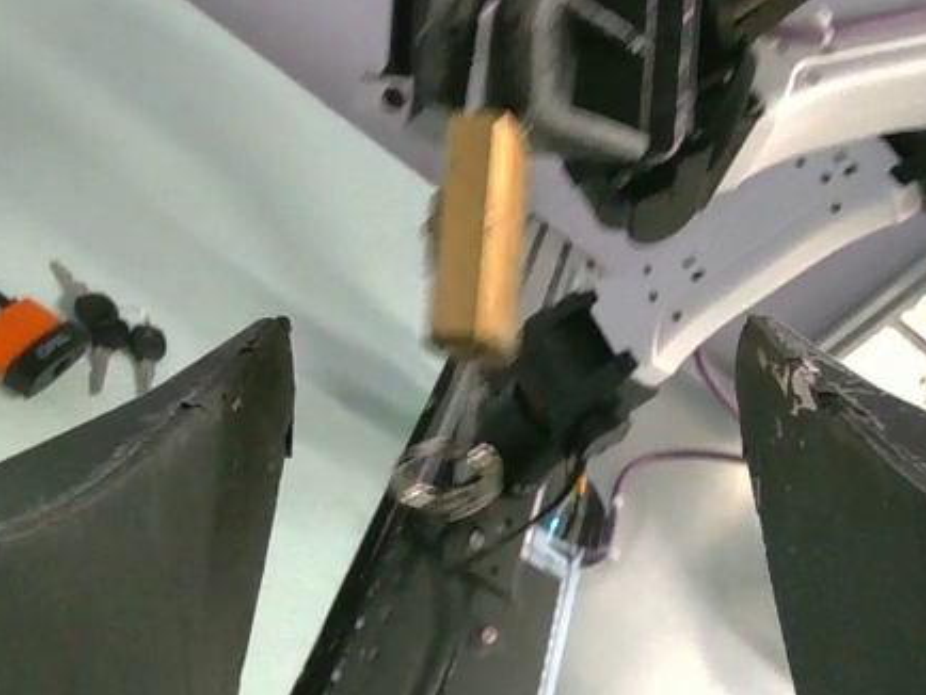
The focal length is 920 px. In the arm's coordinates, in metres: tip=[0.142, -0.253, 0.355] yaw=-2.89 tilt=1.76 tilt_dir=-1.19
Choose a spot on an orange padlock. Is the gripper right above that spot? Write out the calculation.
Orange padlock: pixel (24, 342)
Going straight down, the gripper lands: below the picture
Error right in the picture ≈ -0.082 m
Error up in the picture ≈ 0.230 m
Picture right, in the arm's axes = (cos(yaw), sin(yaw)) = (cos(-2.89), sin(-2.89)) = (-0.969, -0.249)
Picture up, in the arm's axes = (-sin(yaw), cos(yaw)) = (0.249, -0.969)
Move = error right × picture right + error up × picture up = -0.082 × (-0.969, -0.249) + 0.230 × (0.249, -0.969) = (0.137, -0.202) m
Goal = tip + move = (0.142, -0.253) + (0.137, -0.202) = (0.279, -0.455) m
Length of the move = √(0.137² + (-0.202)²) = 0.244 m
Lined up (within 0.02 m)? 0.244 ≥ 0.02, so no
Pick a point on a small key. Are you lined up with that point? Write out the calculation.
Small key: pixel (144, 337)
Going straight down, the gripper lands: below the picture
Error right in the picture ≈ -0.029 m
Error up in the picture ≈ 0.276 m
Picture right, in the arm's axes = (cos(yaw), sin(yaw)) = (cos(-2.89), sin(-2.89)) = (-0.969, -0.249)
Picture up, in the arm's axes = (-sin(yaw), cos(yaw)) = (0.249, -0.969)
Move = error right × picture right + error up × picture up = -0.029 × (-0.969, -0.249) + 0.276 × (0.249, -0.969) = (0.097, -0.260) m
Goal = tip + move = (0.142, -0.253) + (0.097, -0.260) = (0.239, -0.513) m
Length of the move = √(0.097² + (-0.260)²) = 0.278 m
Lined up (within 0.02 m)? 0.278 ≥ 0.02, so no
